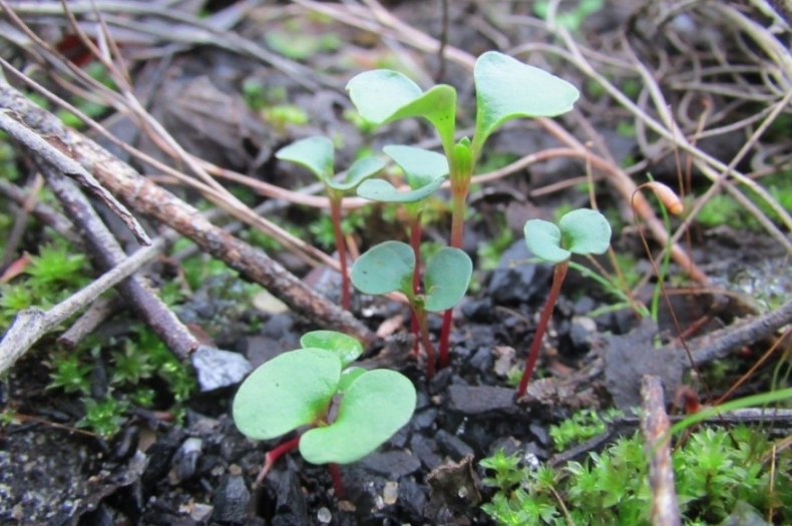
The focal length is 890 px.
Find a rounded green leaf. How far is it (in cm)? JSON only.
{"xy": [362, 419], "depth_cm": 8.2}
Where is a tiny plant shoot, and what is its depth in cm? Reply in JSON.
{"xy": [440, 111], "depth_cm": 8.9}
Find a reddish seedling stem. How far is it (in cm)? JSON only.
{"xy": [456, 243], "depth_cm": 10.1}
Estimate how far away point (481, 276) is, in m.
0.128
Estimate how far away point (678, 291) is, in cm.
11.9
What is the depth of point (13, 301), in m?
0.110
